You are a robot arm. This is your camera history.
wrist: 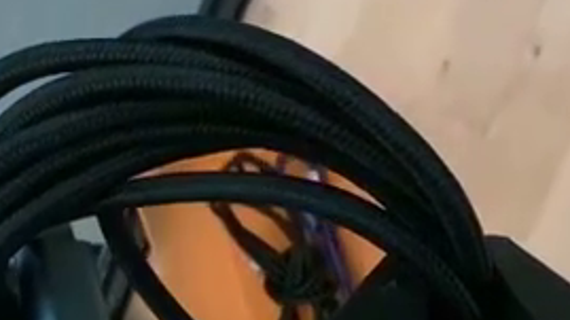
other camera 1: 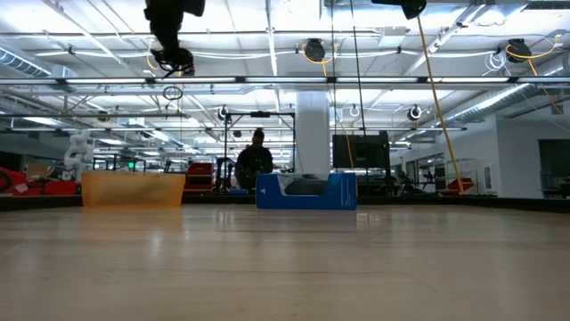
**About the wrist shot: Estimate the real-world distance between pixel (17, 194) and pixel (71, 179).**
The distance is about 0.7 centimeters.

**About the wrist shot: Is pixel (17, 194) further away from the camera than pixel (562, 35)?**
no

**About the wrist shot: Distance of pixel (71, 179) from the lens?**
Around 10.1 centimeters.

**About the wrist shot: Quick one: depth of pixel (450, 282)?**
It's 8.7 centimeters away.

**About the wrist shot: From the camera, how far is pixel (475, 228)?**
Pixel (475, 228) sits about 9.2 centimeters away.

